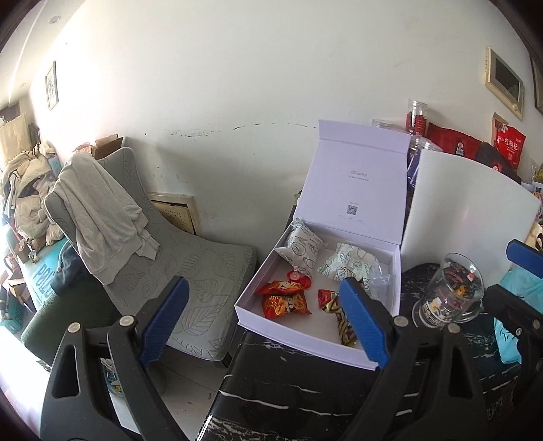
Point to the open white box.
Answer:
(362,356)

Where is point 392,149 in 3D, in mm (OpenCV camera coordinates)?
(300, -159, 406)

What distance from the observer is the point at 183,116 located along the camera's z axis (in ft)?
2.113

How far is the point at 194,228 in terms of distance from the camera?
92.6cm

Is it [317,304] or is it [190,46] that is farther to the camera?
[190,46]

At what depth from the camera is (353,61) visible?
40.3 centimetres

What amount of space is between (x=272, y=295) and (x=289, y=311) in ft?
0.126

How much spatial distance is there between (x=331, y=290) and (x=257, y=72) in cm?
58.9

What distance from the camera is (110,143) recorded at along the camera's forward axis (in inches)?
27.61

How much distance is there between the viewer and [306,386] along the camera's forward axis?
0.208 metres

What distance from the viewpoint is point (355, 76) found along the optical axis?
42.5 cm

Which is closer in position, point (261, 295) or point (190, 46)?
point (261, 295)

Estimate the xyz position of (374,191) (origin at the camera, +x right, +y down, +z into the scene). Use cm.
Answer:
(22.6, -5.5, 38.7)

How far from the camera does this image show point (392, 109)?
43.9 centimetres

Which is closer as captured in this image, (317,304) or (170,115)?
(317,304)

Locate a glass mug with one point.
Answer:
(447, 295)

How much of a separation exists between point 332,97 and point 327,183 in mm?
267

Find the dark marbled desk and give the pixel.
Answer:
(305, 400)

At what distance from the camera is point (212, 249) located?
2.789 feet

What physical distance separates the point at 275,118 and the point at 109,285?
2.491 feet
